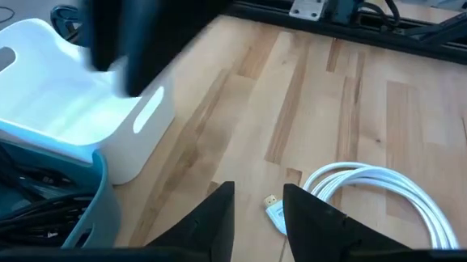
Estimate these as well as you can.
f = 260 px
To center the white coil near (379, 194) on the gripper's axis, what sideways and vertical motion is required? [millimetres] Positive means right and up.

(138, -82)

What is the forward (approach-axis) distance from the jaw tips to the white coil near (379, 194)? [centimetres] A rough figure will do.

14

